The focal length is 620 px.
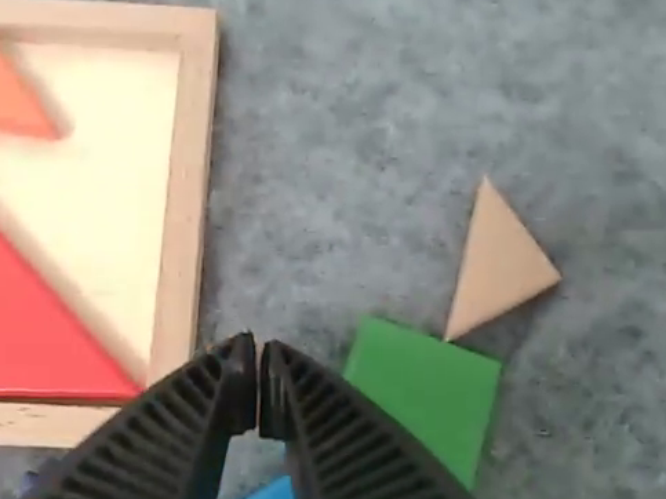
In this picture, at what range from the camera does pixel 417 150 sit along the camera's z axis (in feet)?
0.594

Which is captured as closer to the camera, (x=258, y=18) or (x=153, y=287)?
(x=153, y=287)

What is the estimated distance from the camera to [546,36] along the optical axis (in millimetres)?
196

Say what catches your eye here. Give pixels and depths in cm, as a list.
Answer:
- tan triangle (498,262): 16.5 cm
- green square (424,386): 15.1 cm

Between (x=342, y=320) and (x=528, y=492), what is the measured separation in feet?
0.195

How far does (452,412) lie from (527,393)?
0.91 inches

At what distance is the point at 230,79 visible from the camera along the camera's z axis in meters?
0.182

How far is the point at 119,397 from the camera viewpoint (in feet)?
0.472

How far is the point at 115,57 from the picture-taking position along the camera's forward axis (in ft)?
0.582

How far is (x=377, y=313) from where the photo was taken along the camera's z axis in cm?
16.5

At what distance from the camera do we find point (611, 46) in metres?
0.196

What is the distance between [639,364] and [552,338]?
0.022 m

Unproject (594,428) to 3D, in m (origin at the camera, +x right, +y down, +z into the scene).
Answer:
(0.064, 0.044, 0.159)

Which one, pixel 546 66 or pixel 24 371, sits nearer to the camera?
pixel 24 371

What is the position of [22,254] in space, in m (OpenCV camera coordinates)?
(-0.080, 0.001, 0.157)

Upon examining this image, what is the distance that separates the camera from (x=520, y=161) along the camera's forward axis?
7.17 inches

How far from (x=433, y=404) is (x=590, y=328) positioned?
0.159 feet
